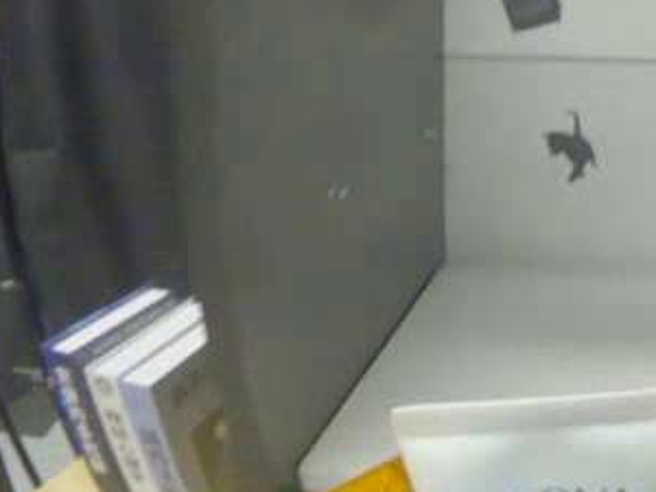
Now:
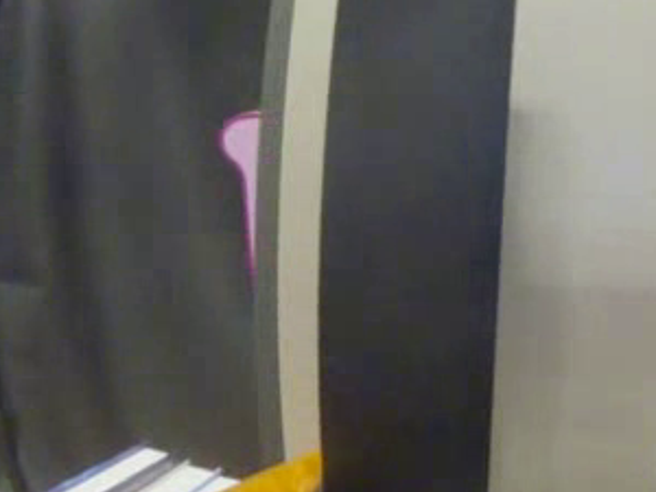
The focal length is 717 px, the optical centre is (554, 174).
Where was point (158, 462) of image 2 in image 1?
[161, 300]
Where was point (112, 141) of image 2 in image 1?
[113, 6]
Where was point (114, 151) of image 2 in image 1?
[116, 16]
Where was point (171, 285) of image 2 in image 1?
[175, 133]
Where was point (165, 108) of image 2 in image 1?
out of view
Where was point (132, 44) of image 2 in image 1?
out of view
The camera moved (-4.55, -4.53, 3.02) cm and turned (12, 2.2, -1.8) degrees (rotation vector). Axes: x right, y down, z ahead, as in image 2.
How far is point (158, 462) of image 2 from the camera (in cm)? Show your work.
Same point in image 1: (161, 300)
Lens distortion: too large to triangulate
Depth by eye: about 47.5 cm
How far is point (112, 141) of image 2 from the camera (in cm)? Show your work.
Same point in image 1: (113, 6)
Lens distortion: too large to triangulate
Depth by eye: about 61.6 cm
